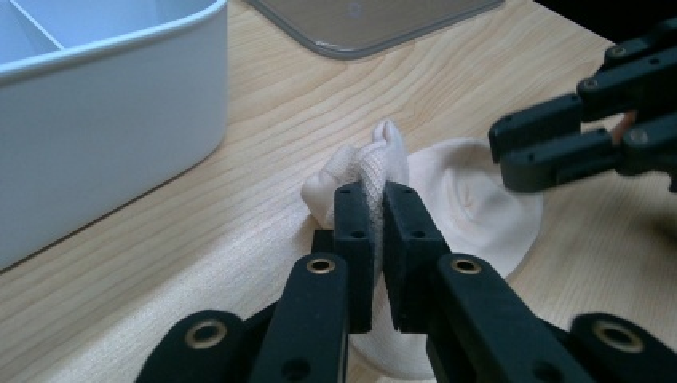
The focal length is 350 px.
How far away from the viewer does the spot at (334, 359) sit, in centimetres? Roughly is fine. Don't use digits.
Five centimetres

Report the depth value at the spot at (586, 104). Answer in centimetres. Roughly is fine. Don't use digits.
Fifteen centimetres

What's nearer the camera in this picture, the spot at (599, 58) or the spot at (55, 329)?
The spot at (55, 329)

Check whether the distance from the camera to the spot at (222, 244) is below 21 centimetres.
Yes

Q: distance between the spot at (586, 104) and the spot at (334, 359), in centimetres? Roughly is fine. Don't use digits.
Seventeen centimetres

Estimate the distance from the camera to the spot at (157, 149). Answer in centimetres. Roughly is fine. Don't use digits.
Fourteen centimetres

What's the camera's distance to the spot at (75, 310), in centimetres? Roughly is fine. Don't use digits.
Thirteen centimetres

